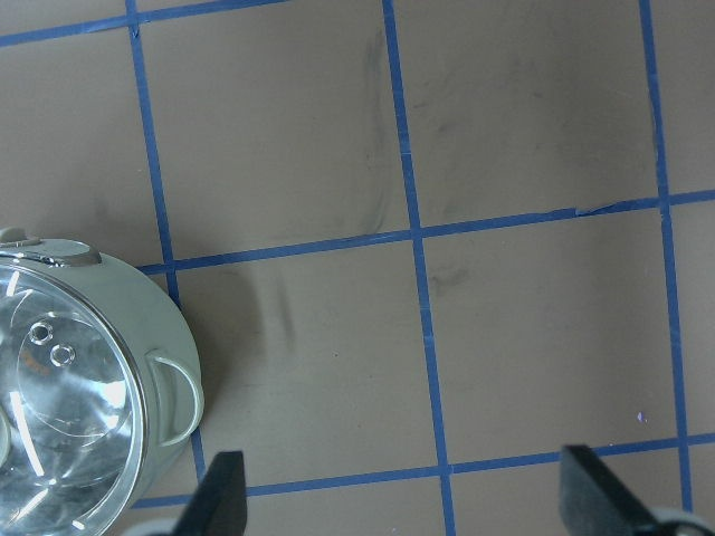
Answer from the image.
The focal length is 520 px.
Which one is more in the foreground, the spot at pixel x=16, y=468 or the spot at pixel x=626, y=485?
spot at pixel x=16, y=468
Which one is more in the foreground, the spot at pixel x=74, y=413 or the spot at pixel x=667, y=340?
spot at pixel x=74, y=413
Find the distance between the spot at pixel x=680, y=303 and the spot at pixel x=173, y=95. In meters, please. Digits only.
0.525
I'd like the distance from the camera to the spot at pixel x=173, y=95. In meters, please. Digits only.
0.492
